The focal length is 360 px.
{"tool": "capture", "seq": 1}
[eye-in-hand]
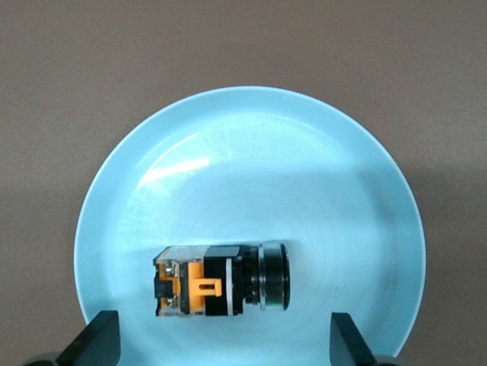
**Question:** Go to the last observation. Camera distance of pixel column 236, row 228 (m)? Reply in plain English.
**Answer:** That's 0.200 meters.

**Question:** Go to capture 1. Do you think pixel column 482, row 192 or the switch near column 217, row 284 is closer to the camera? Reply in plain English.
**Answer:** I'd say the switch near column 217, row 284.

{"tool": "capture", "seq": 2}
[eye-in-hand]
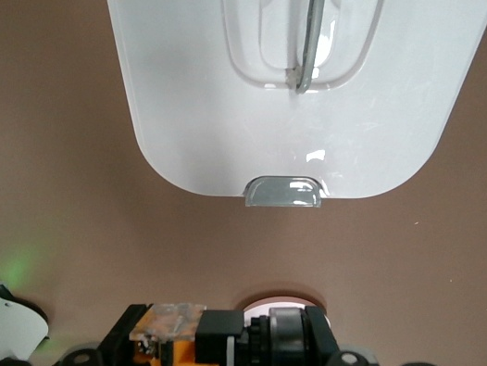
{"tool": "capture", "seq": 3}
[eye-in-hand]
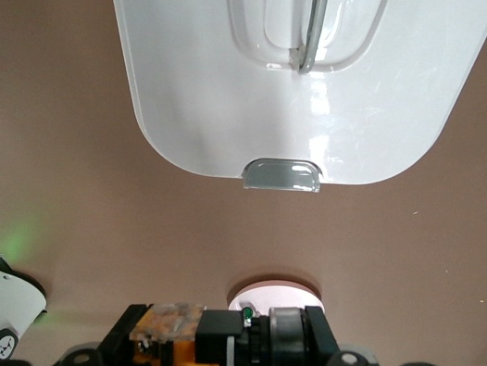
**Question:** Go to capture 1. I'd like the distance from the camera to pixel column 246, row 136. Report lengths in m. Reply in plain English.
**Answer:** 0.196 meters, roughly.

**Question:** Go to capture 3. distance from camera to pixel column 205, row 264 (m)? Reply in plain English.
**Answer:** 0.612 meters, roughly.

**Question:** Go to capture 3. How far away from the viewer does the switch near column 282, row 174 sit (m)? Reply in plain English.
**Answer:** The depth is 0.297 meters.

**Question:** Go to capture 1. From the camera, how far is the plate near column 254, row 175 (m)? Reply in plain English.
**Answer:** Its depth is about 0.198 meters.

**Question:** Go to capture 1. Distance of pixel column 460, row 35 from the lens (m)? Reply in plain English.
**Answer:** Roughly 0.203 meters.

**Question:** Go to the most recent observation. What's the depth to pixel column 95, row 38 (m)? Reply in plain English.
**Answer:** Approximately 0.386 meters.

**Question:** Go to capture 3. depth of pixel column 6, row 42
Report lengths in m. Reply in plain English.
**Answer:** Maybe 0.394 meters.

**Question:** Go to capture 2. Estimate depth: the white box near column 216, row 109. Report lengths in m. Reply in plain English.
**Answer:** Close to 0.259 meters.

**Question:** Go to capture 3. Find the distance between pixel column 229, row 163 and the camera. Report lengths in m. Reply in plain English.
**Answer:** Estimated at 0.295 meters.

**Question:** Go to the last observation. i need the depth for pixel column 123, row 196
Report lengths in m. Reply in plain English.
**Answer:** Roughly 0.526 meters.

